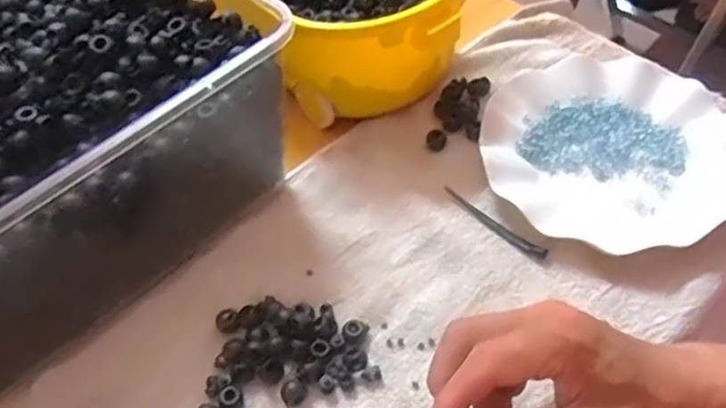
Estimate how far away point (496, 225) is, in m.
0.482
